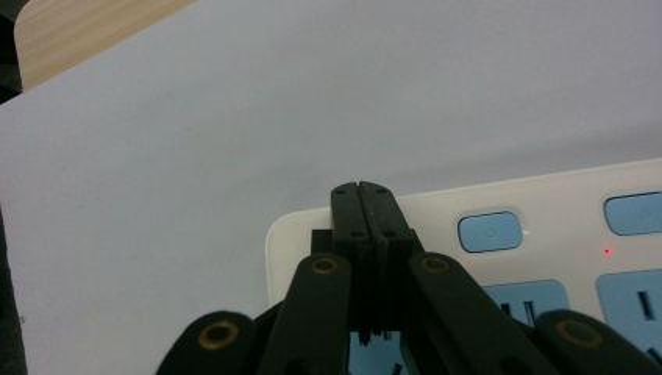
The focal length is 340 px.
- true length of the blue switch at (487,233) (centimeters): 1.8
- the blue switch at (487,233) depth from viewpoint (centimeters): 10.4
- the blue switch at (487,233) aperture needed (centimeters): 1.1
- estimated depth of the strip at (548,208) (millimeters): 102
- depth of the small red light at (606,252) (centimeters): 9.7
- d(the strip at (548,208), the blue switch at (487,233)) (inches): 0.8
